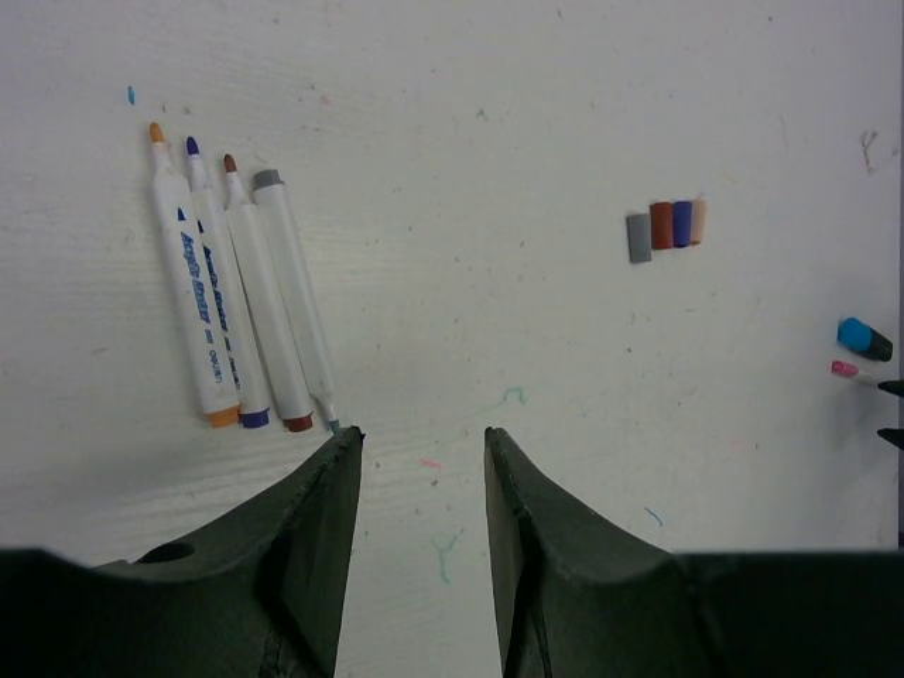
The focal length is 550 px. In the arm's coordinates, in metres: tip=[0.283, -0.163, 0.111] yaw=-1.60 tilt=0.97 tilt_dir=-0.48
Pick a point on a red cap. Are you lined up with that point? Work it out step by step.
Red cap: at (297, 424)
Spot straight below the gripper: (315, 401)
Offset right in the picture ≈ -0.008 m
Offset up in the picture ≈ -0.009 m
Picture right, in the arm's axes = (cos(yaw), sin(yaw)) = (cos(-1.60), sin(-1.60)) = (-0.029, -1.000)
Picture up, in the arm's axes = (-sin(yaw), cos(yaw)) = (1.000, -0.029)
Move = offset right × picture right + offset up × picture up = -0.008 × (-0.029, -1.000) + (-0.009) × (1.000, -0.029) = (-0.009, 0.008) m
Target = tip + move = (0.283, -0.163) + (-0.009, 0.008) = (0.274, -0.155) m
Distance to move = √((-0.009)² + 0.008²) = 0.012 m
Lined up (within 0.02 m)? 0.012 < 0.02, so yes
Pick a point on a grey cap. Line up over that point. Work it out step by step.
Grey cap: at (269, 177)
Spot straight below the gripper: (315, 401)
Offset right in the picture ≈ -0.020 m
Offset up in the picture ≈ 0.089 m
Picture right, in the arm's axes = (cos(yaw), sin(yaw)) = (cos(-1.60), sin(-1.60)) = (-0.029, -1.000)
Picture up, in the arm's axes = (-sin(yaw), cos(yaw)) = (1.000, -0.029)
Move = offset right × picture right + offset up × picture up = -0.020 × (-0.029, -1.000) + 0.089 × (1.000, -0.029) = (0.090, 0.017) m
Target = tip + move = (0.283, -0.163) + (0.090, 0.017) = (0.373, -0.146) m
Distance to move = √(0.090² + 0.017²) = 0.092 m
Lined up before the move (within 0.02 m)? 0.092 ≥ 0.02, so no
